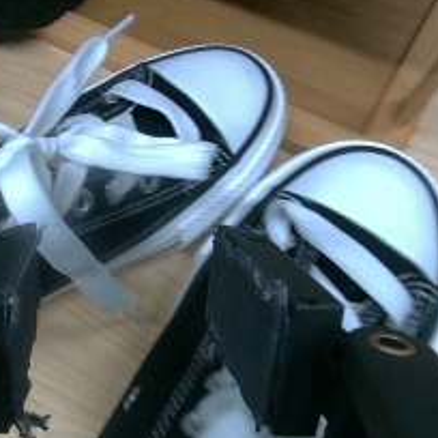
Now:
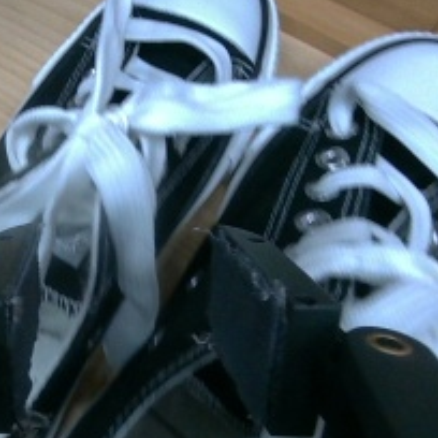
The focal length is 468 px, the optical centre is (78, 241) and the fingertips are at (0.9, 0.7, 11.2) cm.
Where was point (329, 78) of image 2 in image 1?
[274, 184]
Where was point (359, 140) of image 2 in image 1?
[295, 252]
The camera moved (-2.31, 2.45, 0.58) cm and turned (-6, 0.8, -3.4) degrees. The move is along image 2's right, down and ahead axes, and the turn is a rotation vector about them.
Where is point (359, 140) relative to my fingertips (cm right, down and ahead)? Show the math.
In image 1: (295, 252)
Lens distortion: small
With the camera's turn undone = (295, 252) rotated by (6, -0.8, 3.4) degrees = (288, 216)
Shift in y = 216 - 140 = 76 px
Pixels from centre = 216 - 241 = -25 px
Depth = (focal length * move down - pixels from centre * move ahead) / shift = (468 * 2.45 - (-25) * 0.58) / 76 = (1146.6 - (-14.5)) / 76 = 1161.1 / 76 = 15.3 cm
Right of the camera = (x - centre x) * depth / focal length = (359 - 78) * 15.3 / 468 = 9.2 cm
Down from the camera = (y - centre y) * depth / focal length = (140 - 241) * 15.3 / 468 = -3.3 cm
From the fingertips = (right, down, depth) - fingertips = (9.2, -3.3, 15.3) - (0.9, 0.7, 11.2) = (8.3, -4.0, 4.1) cm
If I closed now, would that point be between the fingertips? no
